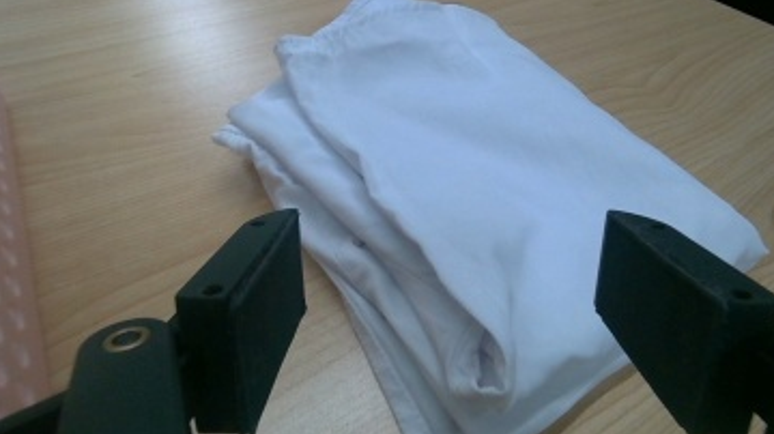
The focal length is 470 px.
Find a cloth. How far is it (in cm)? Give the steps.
Pixel: (461, 168)
Opposite edges: (329, 23), (610, 377)
Span in the image = sqrt((610 - 329)^2 + (377 - 23)^2) = 452 px
Actual span: about 20.9 cm
Depth = focal length * actual span / span in the image = 470 * 20.9 / 452 = 21.7 cm
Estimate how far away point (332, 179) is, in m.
0.196
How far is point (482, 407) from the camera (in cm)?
13.6
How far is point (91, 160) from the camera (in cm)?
24.0
